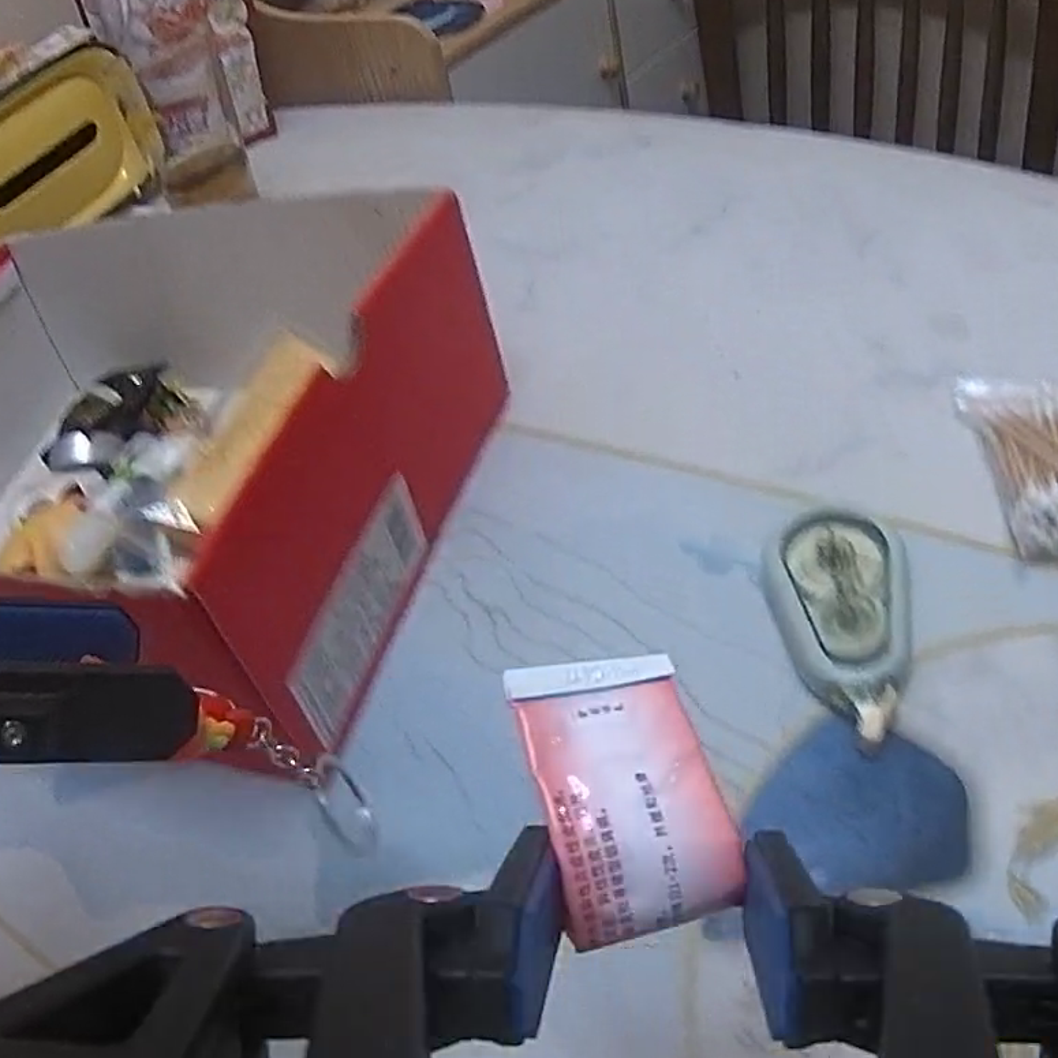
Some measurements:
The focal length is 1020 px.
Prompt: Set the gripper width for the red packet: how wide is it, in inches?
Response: 1.0 inches

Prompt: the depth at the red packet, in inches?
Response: 5.6 inches

